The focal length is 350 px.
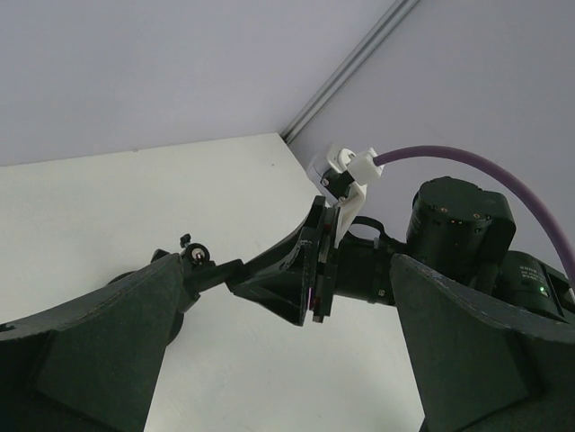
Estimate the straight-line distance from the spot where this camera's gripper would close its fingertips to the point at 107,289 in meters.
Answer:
0.07

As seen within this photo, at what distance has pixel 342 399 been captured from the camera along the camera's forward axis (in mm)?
590

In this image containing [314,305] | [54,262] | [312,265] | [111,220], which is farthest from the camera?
[111,220]

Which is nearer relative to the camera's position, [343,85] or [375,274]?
[375,274]

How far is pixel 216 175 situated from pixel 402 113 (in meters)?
0.43

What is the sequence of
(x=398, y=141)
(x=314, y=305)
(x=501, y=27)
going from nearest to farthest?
(x=314, y=305) < (x=501, y=27) < (x=398, y=141)

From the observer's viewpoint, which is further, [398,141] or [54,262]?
[398,141]

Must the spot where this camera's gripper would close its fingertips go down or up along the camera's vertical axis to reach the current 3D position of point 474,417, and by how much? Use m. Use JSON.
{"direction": "down", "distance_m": 0.029}

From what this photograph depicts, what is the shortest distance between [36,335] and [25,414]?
0.58 inches

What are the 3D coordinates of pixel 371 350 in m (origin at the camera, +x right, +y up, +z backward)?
(0.161, -0.253, -0.692)

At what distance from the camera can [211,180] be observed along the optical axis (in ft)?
2.23

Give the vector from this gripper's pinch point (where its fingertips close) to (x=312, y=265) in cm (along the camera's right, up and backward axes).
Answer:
(2.0, -1.9, -14.2)

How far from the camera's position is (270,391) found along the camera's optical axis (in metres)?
0.52

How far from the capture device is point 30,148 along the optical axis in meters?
0.46

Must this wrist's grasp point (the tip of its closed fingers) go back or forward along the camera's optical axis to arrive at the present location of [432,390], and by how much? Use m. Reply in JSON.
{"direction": "back", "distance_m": 0.042}

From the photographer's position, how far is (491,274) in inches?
10.37

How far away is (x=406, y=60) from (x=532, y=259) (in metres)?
0.57

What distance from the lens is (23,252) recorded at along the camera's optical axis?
42.2 centimetres

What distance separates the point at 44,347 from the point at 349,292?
0.869ft

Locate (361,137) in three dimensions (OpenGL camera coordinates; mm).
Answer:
(171, 201, -840)

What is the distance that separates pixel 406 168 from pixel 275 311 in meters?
0.57

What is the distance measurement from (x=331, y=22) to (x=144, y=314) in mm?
660

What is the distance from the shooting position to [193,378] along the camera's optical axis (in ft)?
1.52

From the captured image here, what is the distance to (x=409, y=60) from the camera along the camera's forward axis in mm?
733

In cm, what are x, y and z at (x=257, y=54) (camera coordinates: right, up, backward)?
(-5.4, 27.9, -58.6)

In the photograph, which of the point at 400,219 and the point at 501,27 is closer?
the point at 501,27

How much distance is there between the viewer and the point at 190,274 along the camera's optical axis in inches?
13.44
